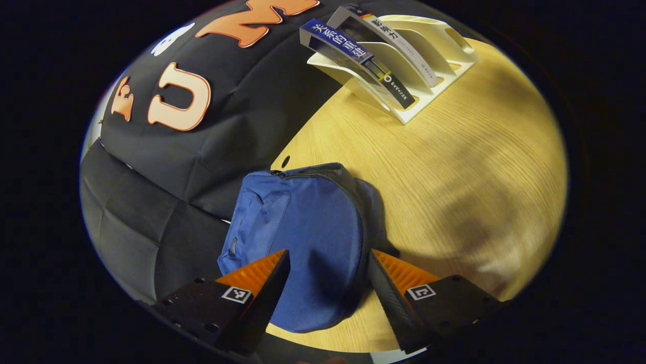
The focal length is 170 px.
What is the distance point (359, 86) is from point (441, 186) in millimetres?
207

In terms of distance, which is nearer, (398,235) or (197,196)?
(398,235)

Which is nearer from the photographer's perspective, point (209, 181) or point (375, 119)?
point (375, 119)

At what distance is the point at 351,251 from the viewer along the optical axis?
0.425 feet

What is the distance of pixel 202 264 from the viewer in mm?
488

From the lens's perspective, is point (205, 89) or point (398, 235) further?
point (205, 89)

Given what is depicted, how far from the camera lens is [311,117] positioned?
0.624 meters

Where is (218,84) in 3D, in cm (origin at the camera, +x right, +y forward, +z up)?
(-35.8, 37.6, 38.5)

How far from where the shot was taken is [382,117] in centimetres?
28.7

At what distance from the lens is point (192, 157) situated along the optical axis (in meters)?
0.535

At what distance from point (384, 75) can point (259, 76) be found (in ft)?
1.464

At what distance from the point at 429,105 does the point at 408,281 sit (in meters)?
0.275

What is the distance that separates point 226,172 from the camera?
673 millimetres

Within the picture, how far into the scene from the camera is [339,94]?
0.514 metres

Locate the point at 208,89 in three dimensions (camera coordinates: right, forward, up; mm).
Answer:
(-398, 372, 370)

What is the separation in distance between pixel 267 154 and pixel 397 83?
2.137ft

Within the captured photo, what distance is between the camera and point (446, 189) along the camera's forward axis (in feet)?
0.480

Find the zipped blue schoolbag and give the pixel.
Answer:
[307,228]
